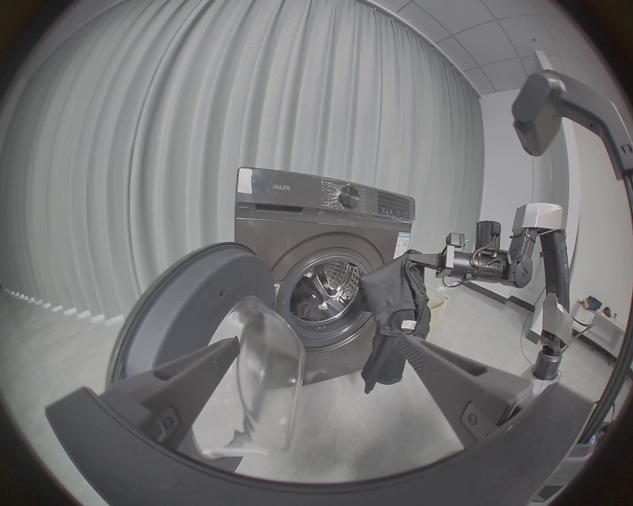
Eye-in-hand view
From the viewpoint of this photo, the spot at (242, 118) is 27.9 inches away.
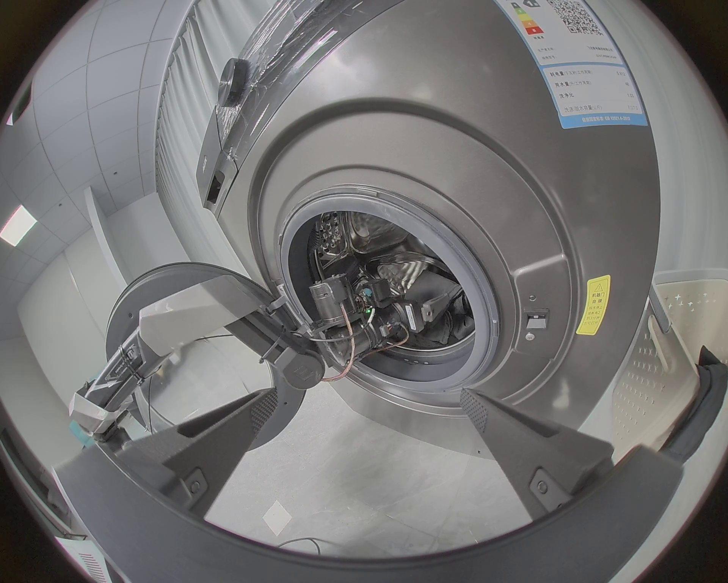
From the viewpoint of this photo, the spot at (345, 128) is 5.0 inches away.
